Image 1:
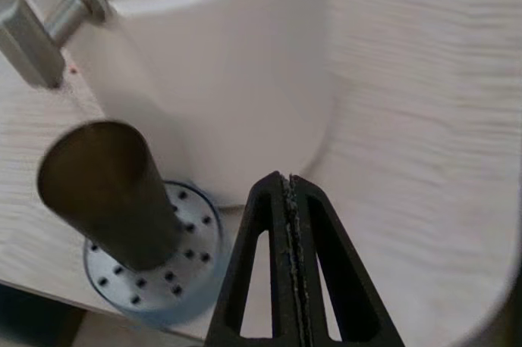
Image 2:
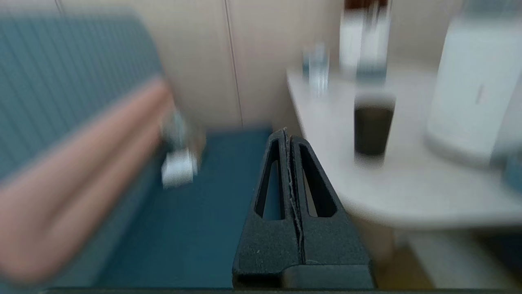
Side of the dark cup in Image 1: left.
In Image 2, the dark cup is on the right.
